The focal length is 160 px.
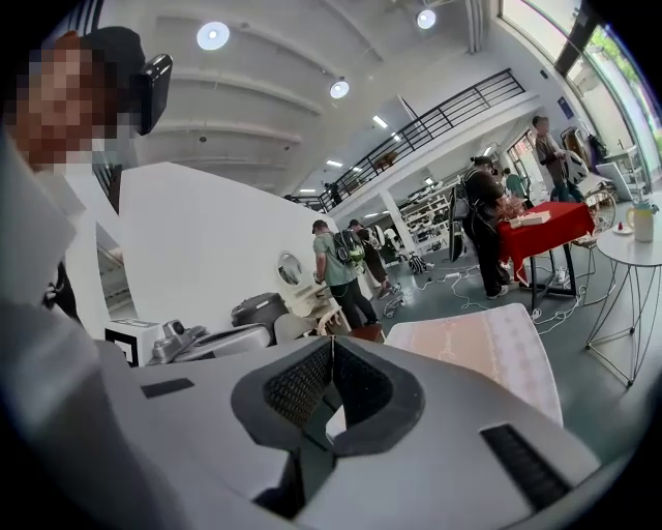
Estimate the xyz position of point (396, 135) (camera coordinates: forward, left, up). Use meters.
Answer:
(3.703, -1.874, 3.745)

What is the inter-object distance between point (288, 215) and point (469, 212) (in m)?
2.85

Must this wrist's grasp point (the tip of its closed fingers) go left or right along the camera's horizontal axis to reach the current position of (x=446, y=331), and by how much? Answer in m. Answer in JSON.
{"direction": "right", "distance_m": 0.481}

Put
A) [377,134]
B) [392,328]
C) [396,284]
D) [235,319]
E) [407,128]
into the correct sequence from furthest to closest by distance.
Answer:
[377,134], [407,128], [396,284], [235,319], [392,328]

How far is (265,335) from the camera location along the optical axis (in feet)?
0.52

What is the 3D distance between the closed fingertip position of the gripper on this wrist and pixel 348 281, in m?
1.70

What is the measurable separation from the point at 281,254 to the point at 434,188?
13.848 ft

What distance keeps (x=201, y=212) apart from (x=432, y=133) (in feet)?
17.99

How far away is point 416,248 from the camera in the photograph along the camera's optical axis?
4369mm

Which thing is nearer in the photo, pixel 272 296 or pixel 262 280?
pixel 272 296

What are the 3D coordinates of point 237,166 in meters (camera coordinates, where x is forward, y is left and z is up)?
(4.767, 3.579, 3.556)

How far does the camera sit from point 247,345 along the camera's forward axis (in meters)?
0.14

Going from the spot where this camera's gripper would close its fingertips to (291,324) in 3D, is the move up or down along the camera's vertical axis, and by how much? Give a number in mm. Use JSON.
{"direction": "down", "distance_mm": 589}

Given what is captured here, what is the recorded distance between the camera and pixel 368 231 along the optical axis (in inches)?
114.67

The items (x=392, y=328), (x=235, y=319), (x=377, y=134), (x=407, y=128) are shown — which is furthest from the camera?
(x=377, y=134)

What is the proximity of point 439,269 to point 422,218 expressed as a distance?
203.4 cm

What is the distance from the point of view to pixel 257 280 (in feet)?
6.98

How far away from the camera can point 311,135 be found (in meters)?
4.69

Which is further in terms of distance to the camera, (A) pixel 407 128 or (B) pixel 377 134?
(B) pixel 377 134

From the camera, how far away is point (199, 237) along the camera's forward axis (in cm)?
172.1

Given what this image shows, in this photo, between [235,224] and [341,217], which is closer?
[235,224]

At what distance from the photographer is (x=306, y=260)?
9.502ft

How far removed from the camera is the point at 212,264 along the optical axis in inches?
69.14

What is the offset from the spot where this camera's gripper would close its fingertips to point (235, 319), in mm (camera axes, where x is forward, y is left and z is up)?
(1288, 996, -540)

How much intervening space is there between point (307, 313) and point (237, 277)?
1.11 metres

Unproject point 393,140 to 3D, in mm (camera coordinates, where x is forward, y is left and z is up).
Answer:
(3899, -1837, 3701)

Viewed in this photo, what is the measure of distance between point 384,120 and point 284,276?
19.075 feet
